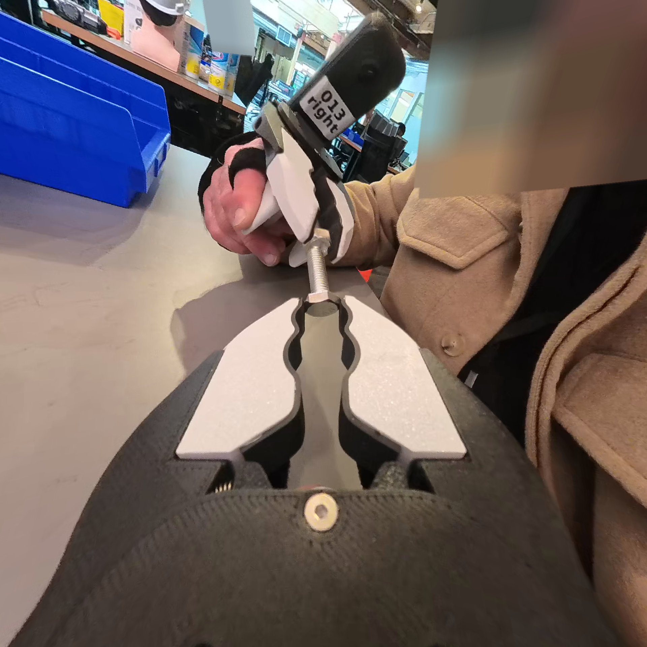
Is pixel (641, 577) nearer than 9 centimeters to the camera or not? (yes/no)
no
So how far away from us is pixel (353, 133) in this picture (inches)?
138.2 inches
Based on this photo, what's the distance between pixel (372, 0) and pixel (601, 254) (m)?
7.150 meters
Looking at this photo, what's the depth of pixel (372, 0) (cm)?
469.1 centimeters
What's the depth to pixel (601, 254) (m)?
0.207 meters
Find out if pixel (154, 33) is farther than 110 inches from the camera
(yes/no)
no
